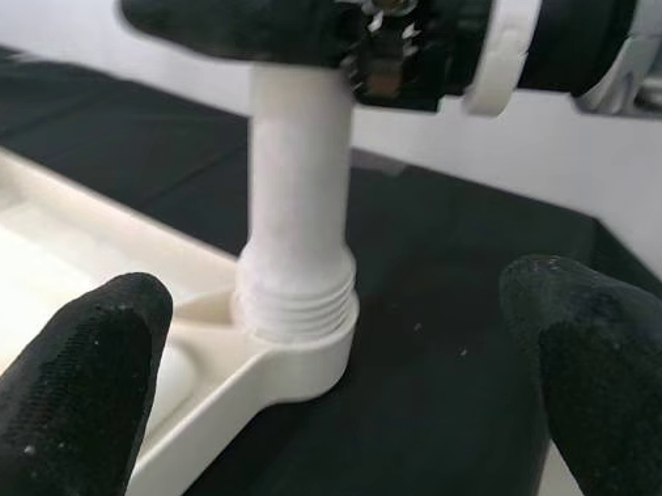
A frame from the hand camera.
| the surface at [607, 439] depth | 73mm |
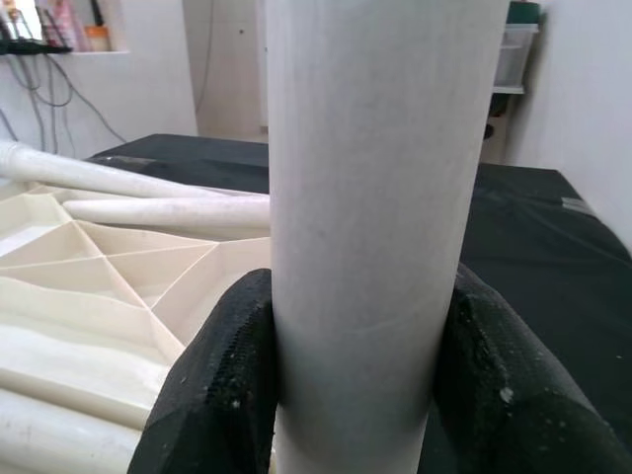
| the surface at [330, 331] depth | 65mm |
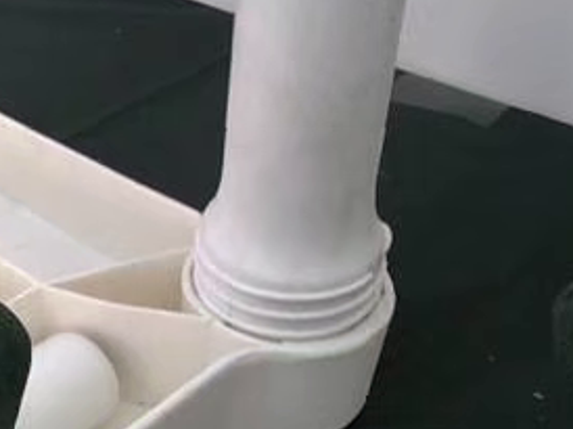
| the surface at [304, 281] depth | 235mm |
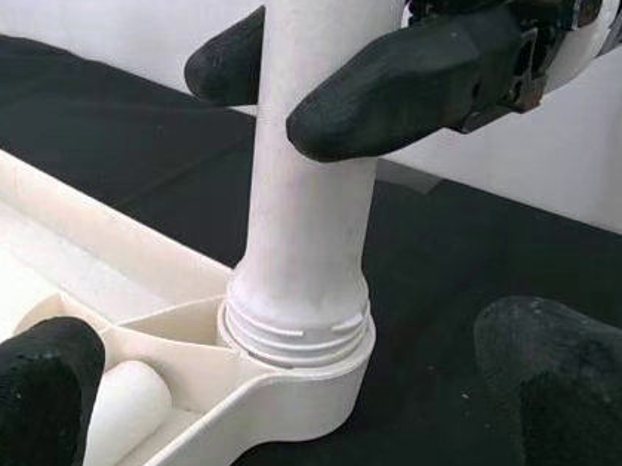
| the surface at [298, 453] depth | 238mm |
